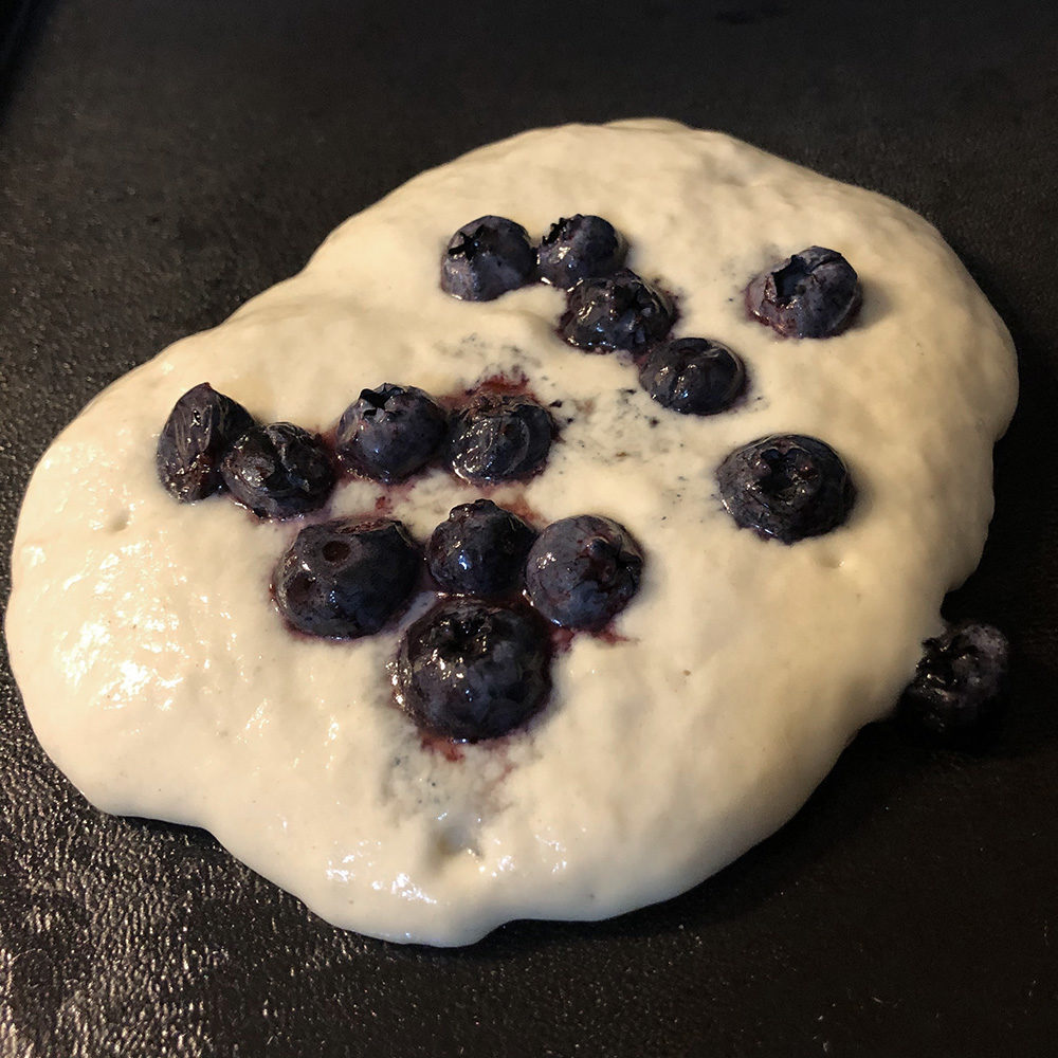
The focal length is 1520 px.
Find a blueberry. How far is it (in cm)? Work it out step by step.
Position in the image: (473, 669)
Endpoints: (396, 686), (549, 653)
Size in pixels = sqrt((549 - 396)^2 + (686 - 653)^2) = 157 px
True size: about 1.6 cm
Distance from the camera = focal length * true size / size in pixels = 1520 * 1.6 / 157 = 15.5 cm
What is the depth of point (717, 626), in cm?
16.0
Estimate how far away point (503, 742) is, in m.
0.157
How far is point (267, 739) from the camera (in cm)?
16.0
